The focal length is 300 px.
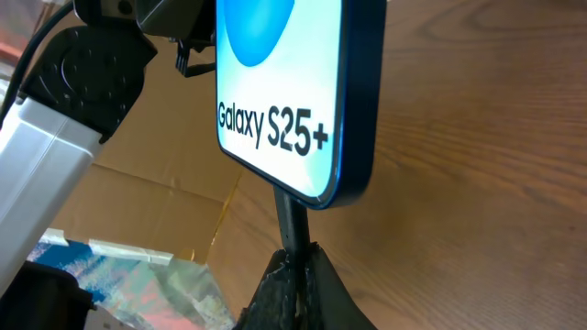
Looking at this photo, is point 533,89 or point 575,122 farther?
point 533,89

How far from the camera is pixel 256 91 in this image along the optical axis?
0.075 metres

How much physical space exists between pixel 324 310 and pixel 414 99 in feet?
1.609

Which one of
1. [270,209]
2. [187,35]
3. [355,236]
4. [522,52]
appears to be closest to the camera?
[187,35]

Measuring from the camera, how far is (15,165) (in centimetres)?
19.2

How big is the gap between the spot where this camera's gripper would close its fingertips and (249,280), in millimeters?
670

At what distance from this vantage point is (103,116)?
0.201 meters

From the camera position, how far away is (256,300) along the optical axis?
6.6 centimetres

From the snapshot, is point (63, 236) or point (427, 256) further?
point (63, 236)

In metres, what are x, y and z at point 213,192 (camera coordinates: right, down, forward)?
(-0.248, 0.093, 0.956)

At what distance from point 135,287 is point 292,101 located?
104.3 centimetres

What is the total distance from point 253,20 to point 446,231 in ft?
1.248

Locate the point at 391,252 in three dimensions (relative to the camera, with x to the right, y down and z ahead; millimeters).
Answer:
(144, 127, 425)

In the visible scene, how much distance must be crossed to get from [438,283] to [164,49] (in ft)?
2.772

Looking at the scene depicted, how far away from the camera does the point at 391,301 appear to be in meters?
0.398

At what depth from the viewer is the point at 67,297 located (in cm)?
29.8

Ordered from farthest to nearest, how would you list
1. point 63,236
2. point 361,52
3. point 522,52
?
1. point 63,236
2. point 522,52
3. point 361,52

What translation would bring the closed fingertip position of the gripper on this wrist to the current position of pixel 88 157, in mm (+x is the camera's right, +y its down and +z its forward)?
(-143, -40, 115)

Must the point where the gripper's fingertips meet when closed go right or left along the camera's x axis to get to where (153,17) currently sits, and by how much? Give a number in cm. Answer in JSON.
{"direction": "left", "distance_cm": 5.4}

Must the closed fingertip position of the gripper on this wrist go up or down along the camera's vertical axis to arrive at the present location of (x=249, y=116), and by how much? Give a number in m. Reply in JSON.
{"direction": "up", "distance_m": 0.047}

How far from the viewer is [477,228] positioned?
344 mm

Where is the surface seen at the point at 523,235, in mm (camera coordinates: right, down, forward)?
(242, 74, 306)

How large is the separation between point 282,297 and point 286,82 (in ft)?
0.159

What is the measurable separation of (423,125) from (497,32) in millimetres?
156

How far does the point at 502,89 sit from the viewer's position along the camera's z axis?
14.82 inches

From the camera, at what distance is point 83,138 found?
20.3 centimetres

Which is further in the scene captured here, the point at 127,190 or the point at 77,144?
the point at 127,190
